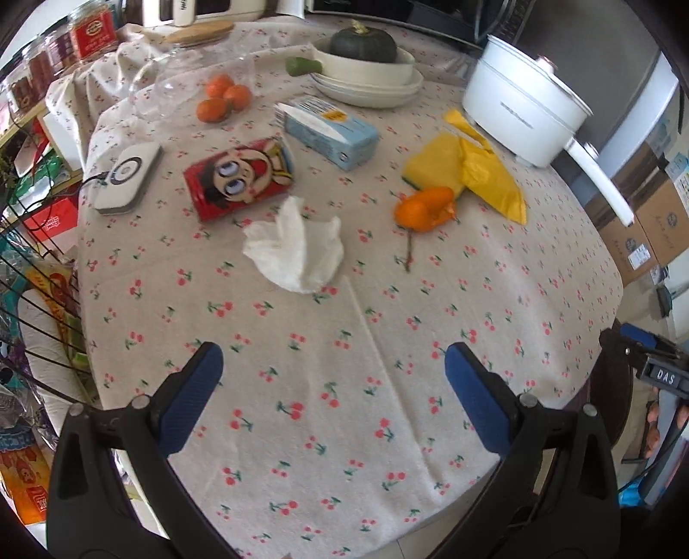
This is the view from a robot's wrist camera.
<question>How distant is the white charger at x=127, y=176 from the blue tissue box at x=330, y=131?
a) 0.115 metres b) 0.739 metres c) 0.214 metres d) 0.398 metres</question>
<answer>c</answer>
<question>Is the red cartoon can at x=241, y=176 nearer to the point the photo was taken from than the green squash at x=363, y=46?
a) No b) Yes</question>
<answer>b</answer>
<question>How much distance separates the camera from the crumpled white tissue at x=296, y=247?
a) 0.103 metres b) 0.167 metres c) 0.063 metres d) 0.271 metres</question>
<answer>b</answer>
